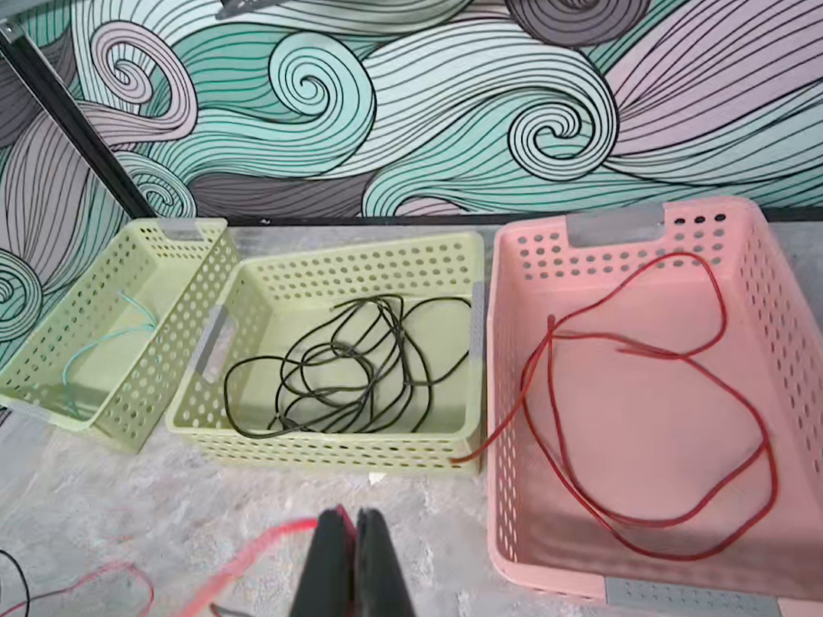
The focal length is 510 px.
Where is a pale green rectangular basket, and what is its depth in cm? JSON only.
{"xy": [280, 295], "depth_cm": 64.3}
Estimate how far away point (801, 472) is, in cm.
36.7
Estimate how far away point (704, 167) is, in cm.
53.4
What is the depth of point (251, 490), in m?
0.494
